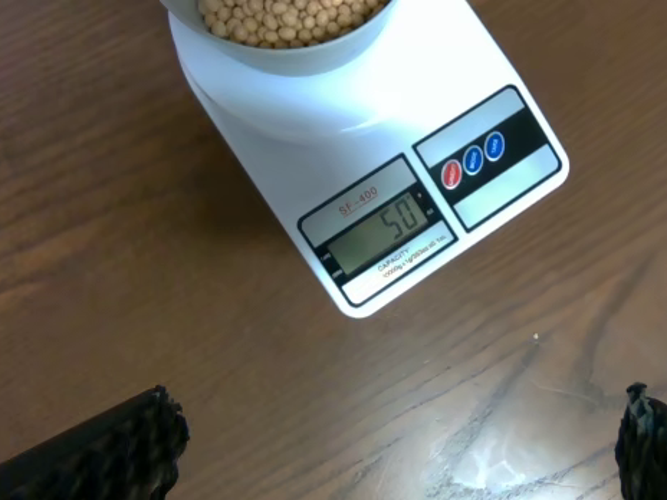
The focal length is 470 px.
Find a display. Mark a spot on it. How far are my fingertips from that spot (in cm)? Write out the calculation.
Where the fingertips would meet: pixel (400, 424), depth ≈ 9.5 cm
Display: pixel (396, 221), depth ≈ 24.8 cm
Ahead = object depth - fingertip depth = 24.8 - 9.5 = 15.3 cm
Right of the fingertips ≈ -0.4 cm
Down from the fingertips ≈ -5.3 cm
Total distance = √(ahead² + right² + down²) = √(15.3² + (-0.4)² + (-5.3)²) = 16.2 cm
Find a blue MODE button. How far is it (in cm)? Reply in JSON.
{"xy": [495, 144], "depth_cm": 25.5}
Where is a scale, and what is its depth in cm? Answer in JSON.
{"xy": [398, 151], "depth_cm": 24.8}
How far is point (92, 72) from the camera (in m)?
0.261
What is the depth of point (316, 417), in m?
0.253
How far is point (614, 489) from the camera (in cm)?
26.1
